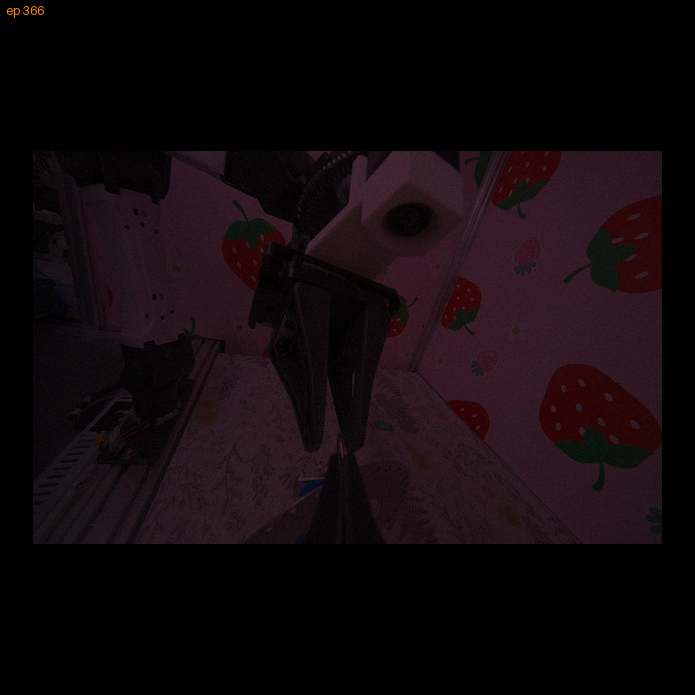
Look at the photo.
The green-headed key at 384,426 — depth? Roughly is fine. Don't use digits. Fifty-five centimetres
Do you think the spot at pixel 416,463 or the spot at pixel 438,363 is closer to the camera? The spot at pixel 416,463
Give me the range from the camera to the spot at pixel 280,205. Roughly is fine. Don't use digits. Twenty centimetres
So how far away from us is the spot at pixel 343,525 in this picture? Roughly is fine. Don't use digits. Six centimetres
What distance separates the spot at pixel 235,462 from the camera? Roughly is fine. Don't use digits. Thirty-seven centimetres
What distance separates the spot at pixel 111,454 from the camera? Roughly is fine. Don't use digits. Thirty-two centimetres
